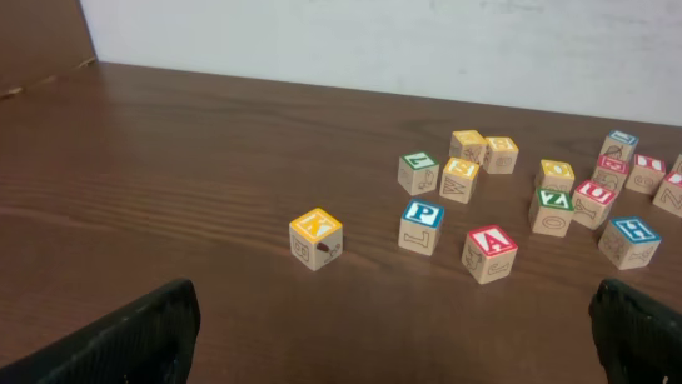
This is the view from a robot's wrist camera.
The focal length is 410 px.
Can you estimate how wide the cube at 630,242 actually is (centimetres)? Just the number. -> 4.3
